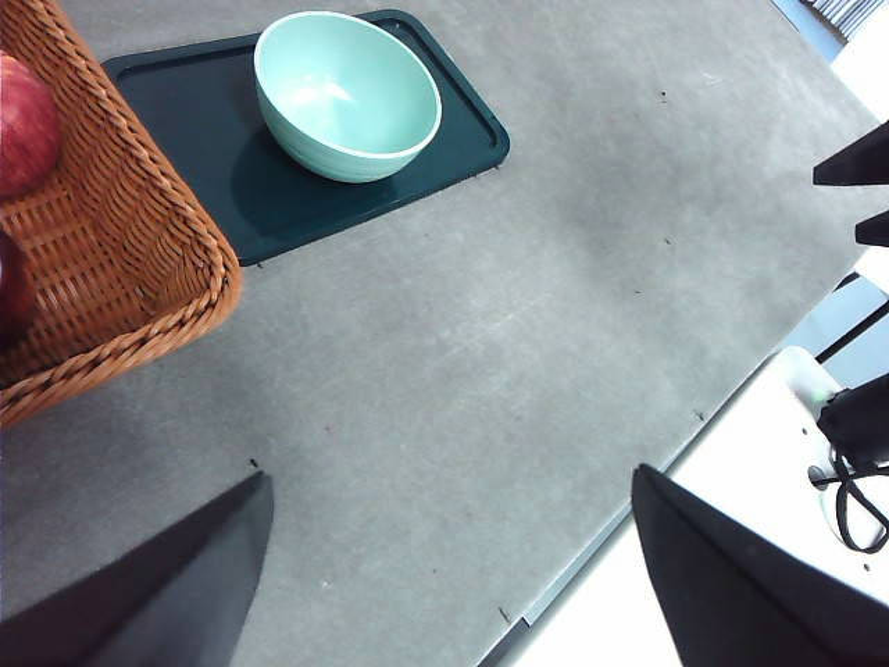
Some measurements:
The red apple located at 29,117 — how much sideways and how much up or down to line up? Use a full sentence.
To aim the arm at the red apple located at 29,117, jog it 19.9 cm to the left and 6.3 cm up.
How close are the fingertips to the wicker basket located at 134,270, distance-wise? Use a full sentence.
The gap from the gripper tips to the wicker basket is around 28.2 cm.
Would the gripper still be short of the red apple located at 29,117 after advancing 10 cm in the direction it points? Write 1 for yes and 0 for no.
1
